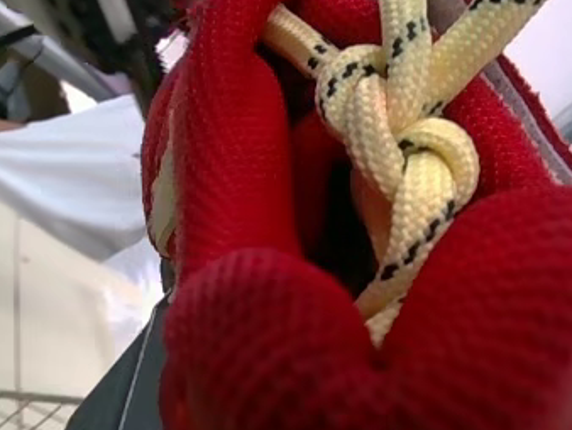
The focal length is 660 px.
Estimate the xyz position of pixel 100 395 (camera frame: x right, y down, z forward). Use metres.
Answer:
(-0.020, 0.020, 0.071)

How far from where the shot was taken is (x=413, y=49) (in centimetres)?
6.5

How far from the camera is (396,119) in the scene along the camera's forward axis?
63 mm

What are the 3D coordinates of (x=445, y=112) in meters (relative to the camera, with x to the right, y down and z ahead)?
(0.016, -0.010, 0.067)

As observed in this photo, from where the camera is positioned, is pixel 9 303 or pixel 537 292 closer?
pixel 537 292

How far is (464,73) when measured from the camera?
63 millimetres

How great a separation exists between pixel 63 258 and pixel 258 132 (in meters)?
0.692

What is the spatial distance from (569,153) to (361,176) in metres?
0.024

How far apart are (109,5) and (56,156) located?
0.750 meters

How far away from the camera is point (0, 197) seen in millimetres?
893

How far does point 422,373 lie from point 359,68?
0.099 feet

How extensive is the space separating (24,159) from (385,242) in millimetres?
914

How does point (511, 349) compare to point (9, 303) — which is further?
point (9, 303)

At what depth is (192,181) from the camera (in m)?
0.062

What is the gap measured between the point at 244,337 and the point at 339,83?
2.6 cm

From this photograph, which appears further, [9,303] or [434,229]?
[9,303]

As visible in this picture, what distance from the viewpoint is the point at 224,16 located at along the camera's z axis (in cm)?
6.9

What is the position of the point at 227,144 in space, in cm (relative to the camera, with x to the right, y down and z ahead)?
(-0.5, -0.6, 6.3)

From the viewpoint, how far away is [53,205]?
2.975 ft

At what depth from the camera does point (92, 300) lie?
2.238ft

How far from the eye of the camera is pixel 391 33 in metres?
0.067
